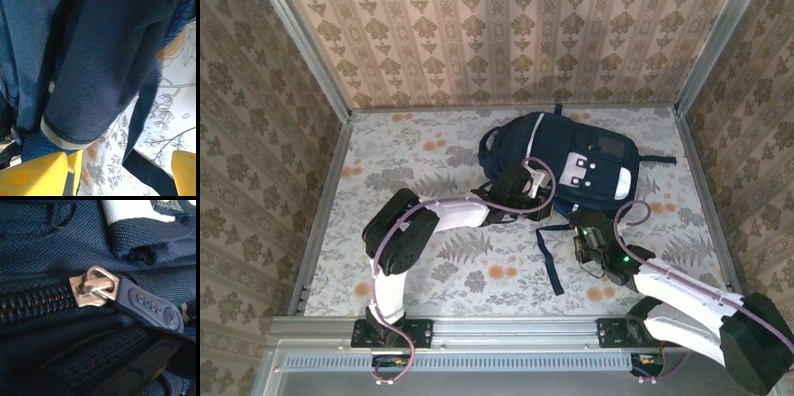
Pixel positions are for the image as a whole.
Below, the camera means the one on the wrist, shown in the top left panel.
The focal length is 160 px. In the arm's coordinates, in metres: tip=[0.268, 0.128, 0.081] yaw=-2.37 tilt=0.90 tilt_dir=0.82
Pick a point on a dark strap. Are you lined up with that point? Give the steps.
Dark strap: pixel (138, 119)
Going straight down, the gripper lands at: (183, 116)
Error right in the image ≈ -0.042 m
Error up in the image ≈ -0.022 m
Image right, in the arm's axes = (cos(yaw), sin(yaw)) = (cos(-2.37), sin(-2.37)) = (-0.717, -0.697)
Image up, in the arm's axes = (-sin(yaw), cos(yaw)) = (0.697, -0.717)
Move = error right * image right + error up * image up = -0.042 * (-0.717, -0.697) + (-0.022) * (0.697, -0.717) = (0.015, 0.045) m
Goal = tip + move = (0.268, 0.128) + (0.015, 0.045) = (0.283, 0.173) m
Length of the move = sqrt(0.015^2 + 0.045^2) = 0.047 m
Lined up (within 0.02 m)? 0.047 >= 0.02, so no
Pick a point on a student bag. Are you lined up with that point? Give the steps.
Student bag: pixel (96, 73)
Going straight down, the gripper lands at: (183, 116)
Error right in the image ≈ -0.011 m
Error up in the image ≈ 0.051 m
Image right, in the arm's axes = (cos(yaw), sin(yaw)) = (cos(-2.37), sin(-2.37)) = (-0.717, -0.697)
Image up, in the arm's axes = (-sin(yaw), cos(yaw)) = (0.697, -0.717)
Move = error right * image right + error up * image up = -0.011 * (-0.717, -0.697) + 0.051 * (0.697, -0.717) = (0.043, -0.029) m
Goal = tip + move = (0.268, 0.128) + (0.043, -0.029) = (0.311, 0.099) m
Length of the move = sqrt(0.043^2 + (-0.029)^2) = 0.052 m
Lined up (within 0.02 m)? 0.052 >= 0.02, so no
